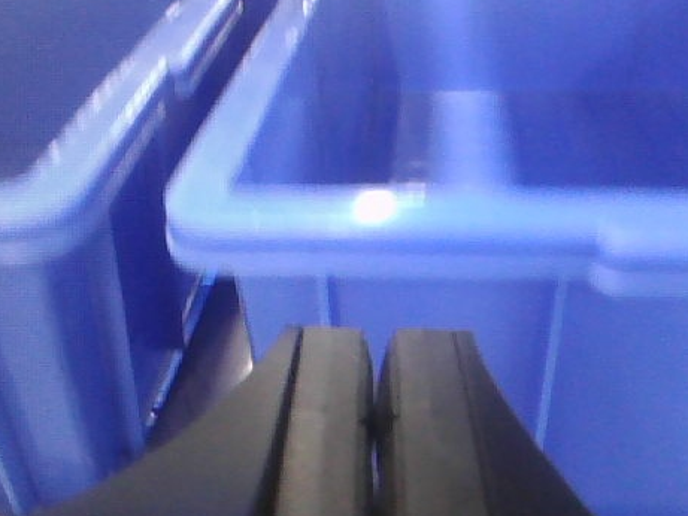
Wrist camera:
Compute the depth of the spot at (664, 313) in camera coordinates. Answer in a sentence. The spot at (664, 313) has a depth from the camera of 0.211 m.
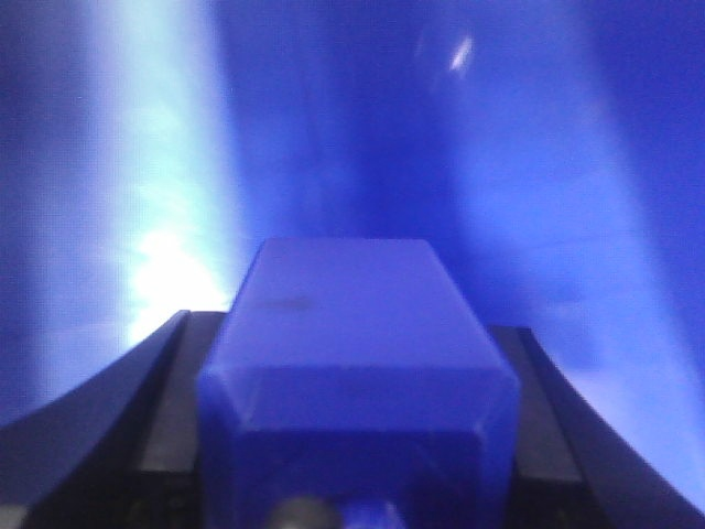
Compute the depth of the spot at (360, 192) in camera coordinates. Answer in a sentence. The spot at (360, 192) has a depth from the camera of 0.248 m.
